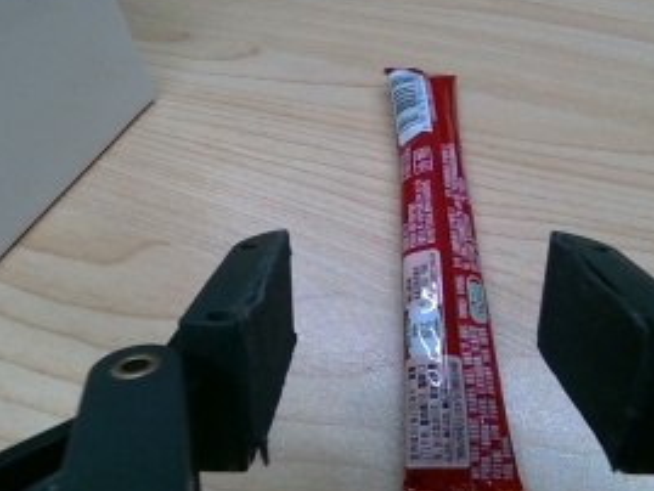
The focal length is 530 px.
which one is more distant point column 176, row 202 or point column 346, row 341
point column 176, row 202
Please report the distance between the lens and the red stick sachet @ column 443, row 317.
5.0in
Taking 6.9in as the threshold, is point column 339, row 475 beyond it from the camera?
nope
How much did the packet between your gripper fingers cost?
I can't tell what it cost from this photo.
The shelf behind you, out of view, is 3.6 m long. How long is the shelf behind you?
3.6 m
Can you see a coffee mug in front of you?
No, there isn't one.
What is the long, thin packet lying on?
It is lying on a light wood-grain surface.
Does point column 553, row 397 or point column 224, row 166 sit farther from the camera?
point column 224, row 166
